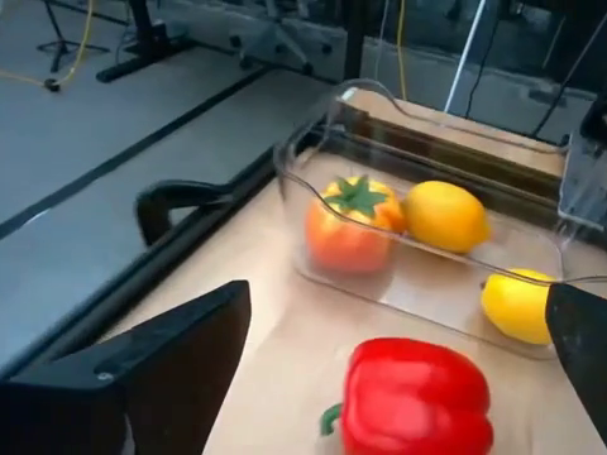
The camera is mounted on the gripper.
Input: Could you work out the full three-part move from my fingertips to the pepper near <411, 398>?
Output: Right by 0.6 inches, down by 3.6 inches, forward by 2.6 inches.
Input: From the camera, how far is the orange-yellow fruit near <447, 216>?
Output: 13.1 inches.
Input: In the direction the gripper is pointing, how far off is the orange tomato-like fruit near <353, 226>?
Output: 7.4 inches.
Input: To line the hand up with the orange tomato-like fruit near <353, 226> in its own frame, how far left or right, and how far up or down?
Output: Left by 0.6 inches, down by 1.7 inches.
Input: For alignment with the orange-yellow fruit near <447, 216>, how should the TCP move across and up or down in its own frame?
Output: Right by 2.4 inches, down by 1.8 inches.
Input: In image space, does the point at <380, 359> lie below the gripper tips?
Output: Yes.
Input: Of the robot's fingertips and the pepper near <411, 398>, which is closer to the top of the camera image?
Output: The robot's fingertips.
